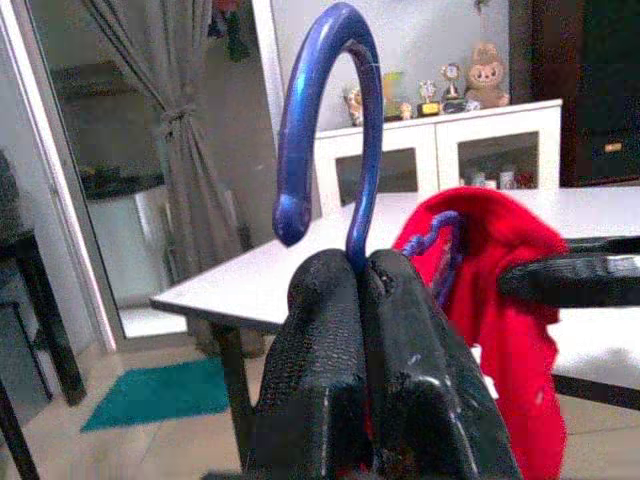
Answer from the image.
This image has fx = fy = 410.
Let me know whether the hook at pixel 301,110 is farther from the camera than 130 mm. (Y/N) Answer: N.
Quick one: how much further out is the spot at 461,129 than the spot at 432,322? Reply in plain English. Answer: By about 1109 mm.
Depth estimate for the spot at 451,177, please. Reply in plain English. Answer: Maybe 1214 mm.
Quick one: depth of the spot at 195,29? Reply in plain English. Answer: It's roughly 1315 mm from the lens.
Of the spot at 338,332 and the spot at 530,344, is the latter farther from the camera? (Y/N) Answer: Y.
